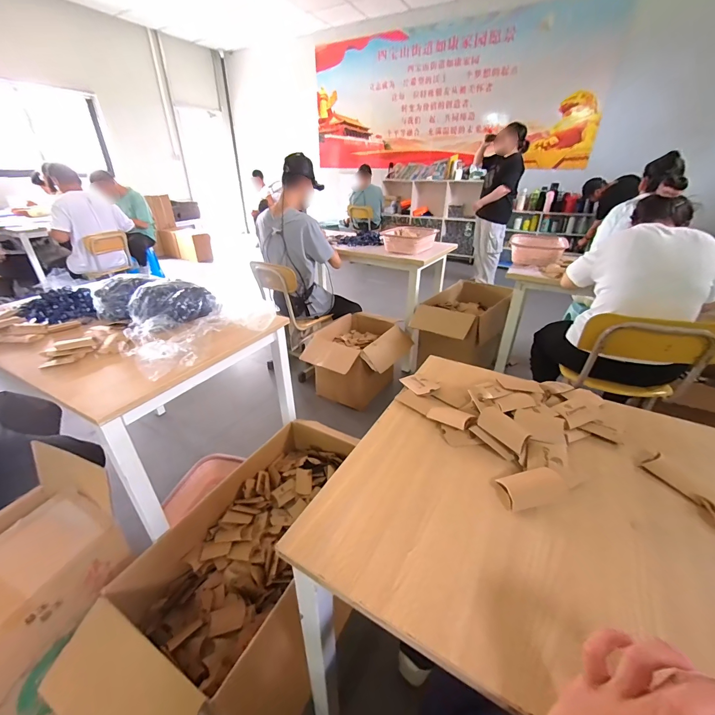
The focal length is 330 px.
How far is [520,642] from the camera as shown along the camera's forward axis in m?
0.348

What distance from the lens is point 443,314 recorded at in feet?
6.093

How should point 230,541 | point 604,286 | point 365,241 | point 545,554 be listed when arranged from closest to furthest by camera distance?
point 545,554 < point 230,541 < point 604,286 < point 365,241

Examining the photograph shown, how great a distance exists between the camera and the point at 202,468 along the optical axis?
1.373 metres

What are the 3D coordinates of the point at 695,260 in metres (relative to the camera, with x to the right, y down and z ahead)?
(1.051, -0.300, 1.027)

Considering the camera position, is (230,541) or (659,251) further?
(659,251)

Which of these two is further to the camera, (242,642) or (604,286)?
(604,286)

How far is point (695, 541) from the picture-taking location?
440mm

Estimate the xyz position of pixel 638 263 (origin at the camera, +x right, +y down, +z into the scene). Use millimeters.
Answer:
(929, -312, 1093)

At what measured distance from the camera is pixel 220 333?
3.277ft

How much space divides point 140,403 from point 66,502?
0.342m

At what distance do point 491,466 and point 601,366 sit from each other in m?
1.107

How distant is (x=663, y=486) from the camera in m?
0.513

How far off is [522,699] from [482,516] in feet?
0.629

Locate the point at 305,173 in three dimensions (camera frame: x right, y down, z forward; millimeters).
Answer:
(-292, -1030, 1845)

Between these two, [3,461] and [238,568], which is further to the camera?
[3,461]

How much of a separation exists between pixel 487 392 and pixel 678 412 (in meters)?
1.055

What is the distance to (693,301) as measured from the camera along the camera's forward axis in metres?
1.096

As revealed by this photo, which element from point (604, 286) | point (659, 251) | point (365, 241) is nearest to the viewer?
point (659, 251)

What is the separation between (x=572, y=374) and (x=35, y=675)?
5.803 ft

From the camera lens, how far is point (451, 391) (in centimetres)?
70.8

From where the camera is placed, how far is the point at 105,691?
0.625 m

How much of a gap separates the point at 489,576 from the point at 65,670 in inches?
32.82
